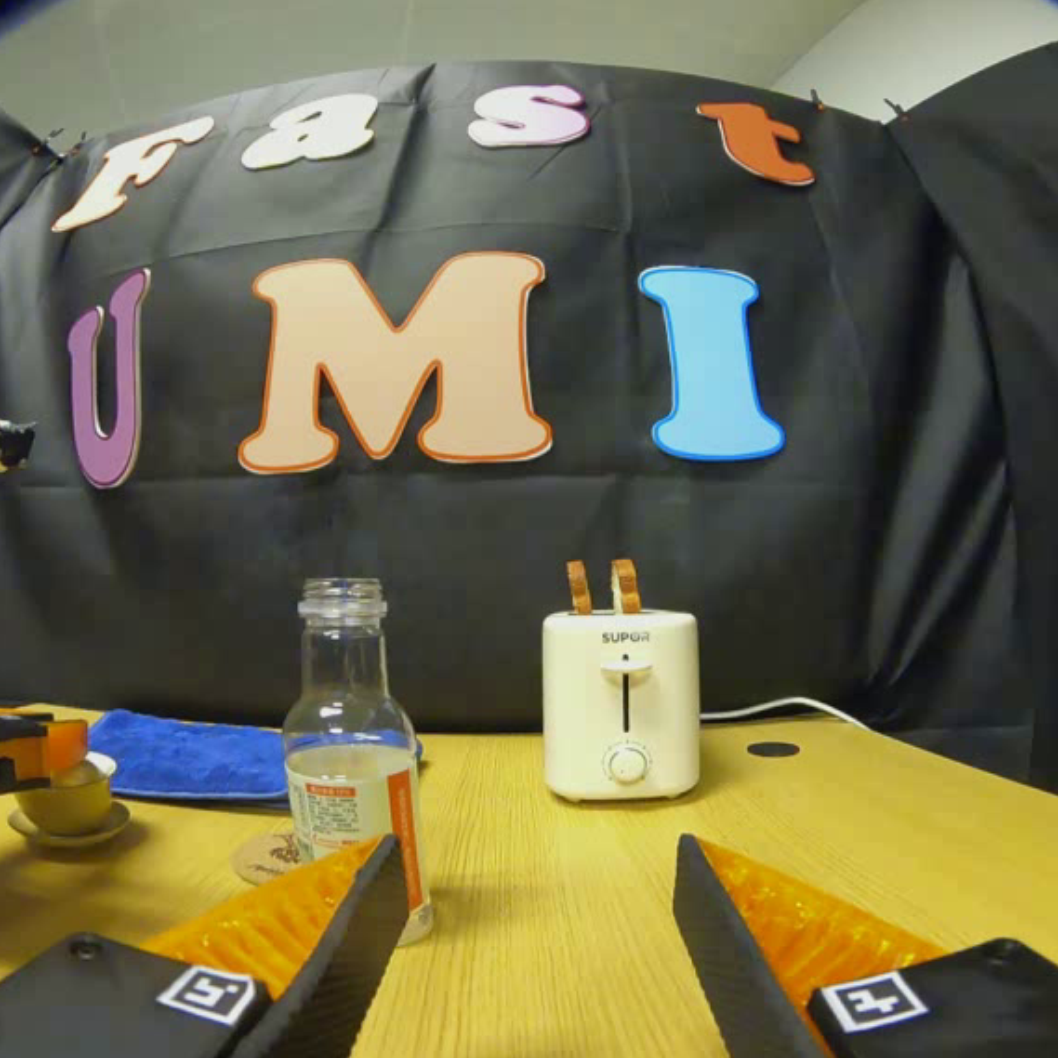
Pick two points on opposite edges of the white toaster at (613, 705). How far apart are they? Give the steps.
Actual size ≈ 12.6 cm
Opposite edges: (543, 705), (700, 705)
Size in the image = 700 - 543 = 157 px
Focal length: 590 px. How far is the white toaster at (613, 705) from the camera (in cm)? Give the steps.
Depth = focal length × actual size / size in the image = 590 × 12.6 / 157 = 47.4 cm
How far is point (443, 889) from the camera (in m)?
0.314
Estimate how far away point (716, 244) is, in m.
0.693
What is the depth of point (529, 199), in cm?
67.5
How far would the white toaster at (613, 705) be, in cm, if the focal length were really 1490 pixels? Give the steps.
Depth = focal length × actual size / size in the image = 1490 × 12.6 / 157 = 119.6 cm
